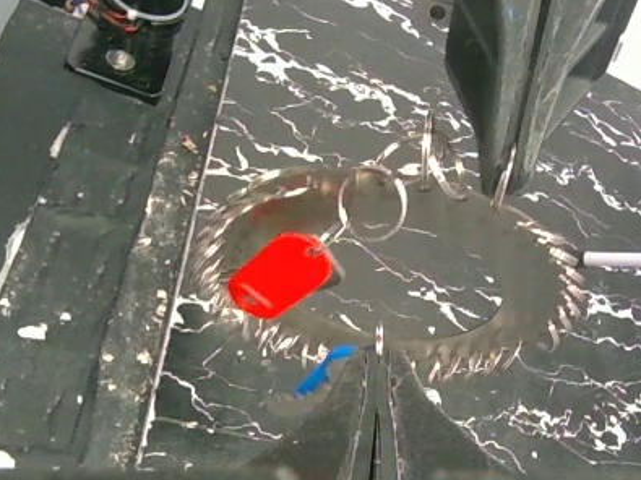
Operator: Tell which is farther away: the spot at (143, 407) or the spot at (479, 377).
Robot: The spot at (479, 377).
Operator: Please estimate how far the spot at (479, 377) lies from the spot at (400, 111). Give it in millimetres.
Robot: 273 millimeters.
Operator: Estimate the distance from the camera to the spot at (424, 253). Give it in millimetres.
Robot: 532 millimeters.
